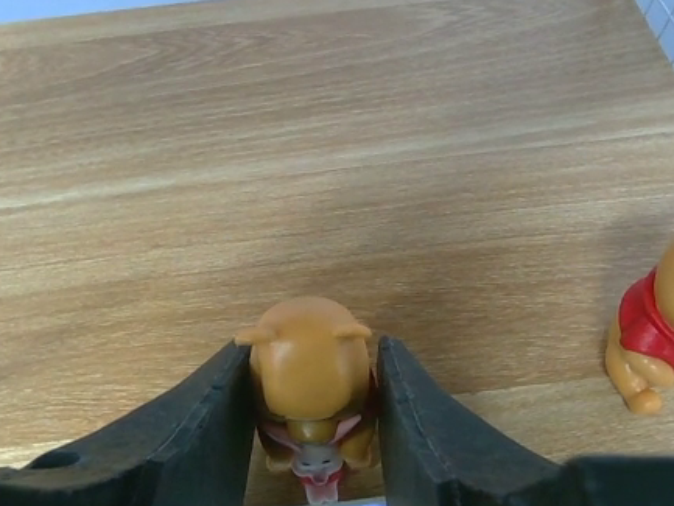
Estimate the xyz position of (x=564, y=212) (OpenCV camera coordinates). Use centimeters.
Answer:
(6.6, -1.2, 17.9)

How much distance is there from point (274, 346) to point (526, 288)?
8.2 cm

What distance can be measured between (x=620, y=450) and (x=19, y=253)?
6.78 inches

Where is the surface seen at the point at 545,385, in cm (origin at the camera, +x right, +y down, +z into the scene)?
(5.2, 3.3, 15.1)

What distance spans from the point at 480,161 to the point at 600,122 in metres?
0.043

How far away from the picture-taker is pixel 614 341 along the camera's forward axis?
0.148 metres

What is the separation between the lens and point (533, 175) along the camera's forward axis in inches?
7.34

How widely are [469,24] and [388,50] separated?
0.033 meters

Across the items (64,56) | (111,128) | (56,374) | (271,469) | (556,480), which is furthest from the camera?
(64,56)

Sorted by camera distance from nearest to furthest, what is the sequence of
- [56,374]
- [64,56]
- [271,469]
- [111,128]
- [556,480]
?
[556,480], [271,469], [56,374], [111,128], [64,56]

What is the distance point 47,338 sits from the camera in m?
0.165

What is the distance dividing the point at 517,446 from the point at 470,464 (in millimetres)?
10

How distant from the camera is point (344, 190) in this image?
0.187m

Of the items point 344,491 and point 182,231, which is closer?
point 344,491

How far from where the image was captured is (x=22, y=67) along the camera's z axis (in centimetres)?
22.3

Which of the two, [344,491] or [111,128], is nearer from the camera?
[344,491]

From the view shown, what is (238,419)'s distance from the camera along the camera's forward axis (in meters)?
0.128

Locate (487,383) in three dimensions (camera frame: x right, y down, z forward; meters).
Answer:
(0.038, 0.033, 0.152)

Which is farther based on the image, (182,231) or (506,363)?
(182,231)

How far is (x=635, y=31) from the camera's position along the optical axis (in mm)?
219

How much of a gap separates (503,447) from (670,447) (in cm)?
8.7

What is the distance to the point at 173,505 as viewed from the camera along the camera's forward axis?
80 millimetres

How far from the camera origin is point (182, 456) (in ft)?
0.274
